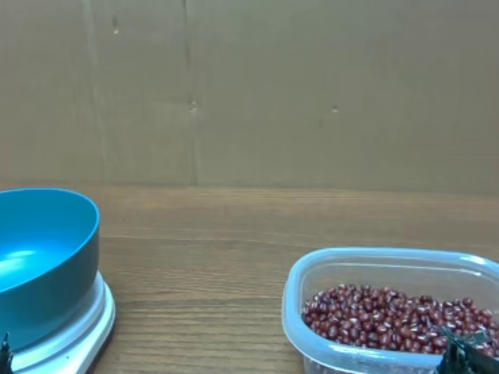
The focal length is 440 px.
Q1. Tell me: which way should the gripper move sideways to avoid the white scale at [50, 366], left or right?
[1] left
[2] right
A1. [2]

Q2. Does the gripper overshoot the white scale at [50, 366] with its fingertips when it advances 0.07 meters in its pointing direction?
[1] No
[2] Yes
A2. [1]

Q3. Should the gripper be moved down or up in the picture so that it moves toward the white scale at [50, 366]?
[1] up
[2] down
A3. [2]

